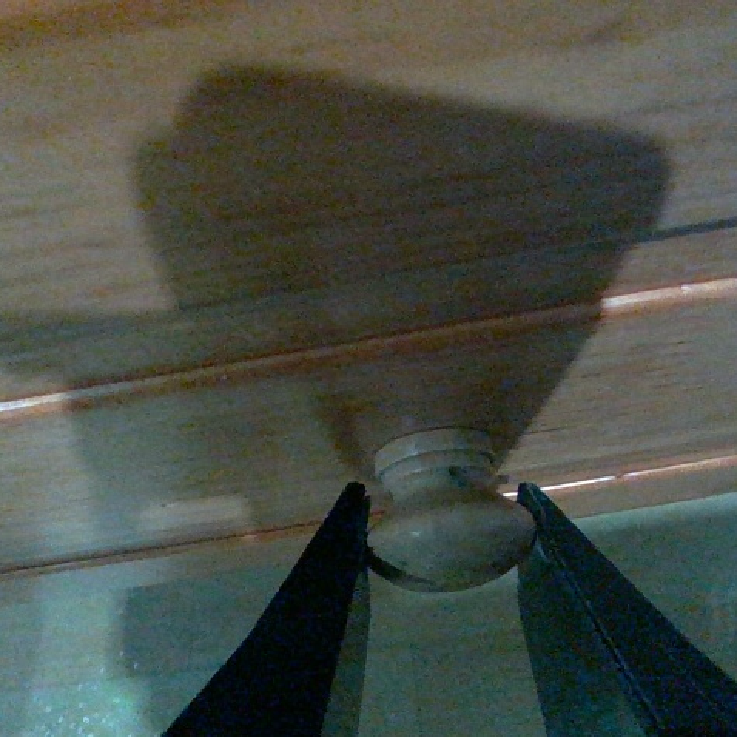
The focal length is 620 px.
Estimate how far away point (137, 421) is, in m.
0.08
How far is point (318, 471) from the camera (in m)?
0.10
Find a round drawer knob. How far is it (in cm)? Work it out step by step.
Pixel: (449, 537)
Edge pixels: (413, 433), (472, 586)
Apparent span = √((472 - 413)² + (586 - 433)²) = 164 px
True span ≈ 2.3 cm
Distance from the camera = focal length · true span / apparent span = 620 · 2.3 / 164 = 8.7 cm
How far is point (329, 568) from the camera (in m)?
0.07
